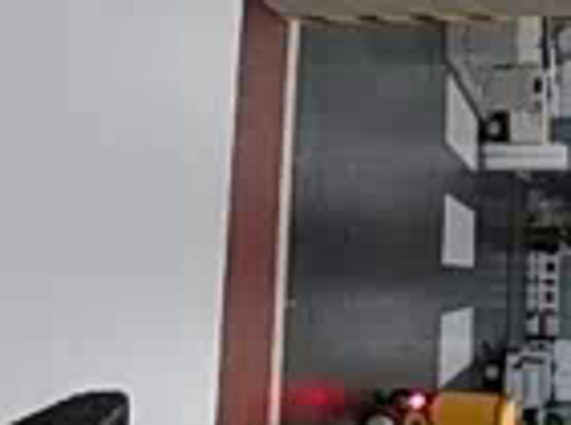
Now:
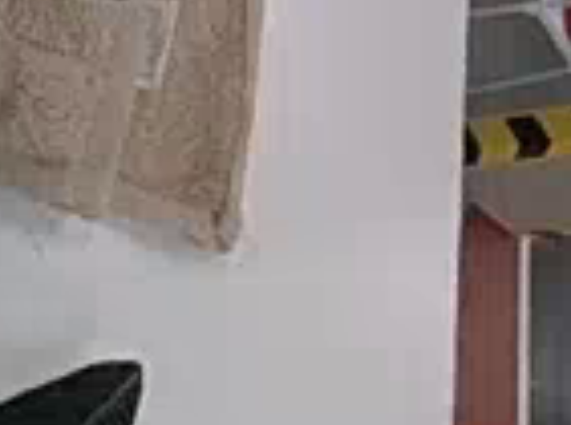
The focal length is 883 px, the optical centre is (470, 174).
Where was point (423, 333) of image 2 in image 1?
[208, 119]
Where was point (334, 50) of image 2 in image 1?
out of view
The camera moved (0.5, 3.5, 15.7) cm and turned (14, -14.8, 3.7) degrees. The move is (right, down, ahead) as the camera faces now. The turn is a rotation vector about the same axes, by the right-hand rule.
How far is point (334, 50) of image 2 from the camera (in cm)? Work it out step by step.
Match in image 1: out of view, so can't triangulate
Depth by eye ≈ 35.1 cm
